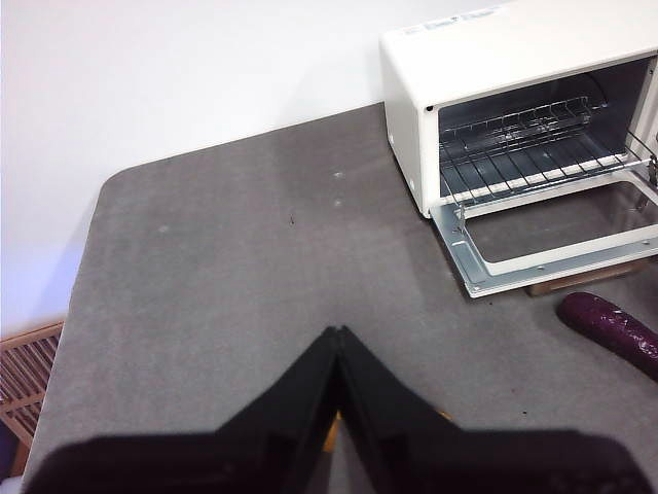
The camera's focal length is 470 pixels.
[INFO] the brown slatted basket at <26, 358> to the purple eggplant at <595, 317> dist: 45 inches
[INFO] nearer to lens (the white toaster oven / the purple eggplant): the purple eggplant
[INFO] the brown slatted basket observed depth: 42 inches
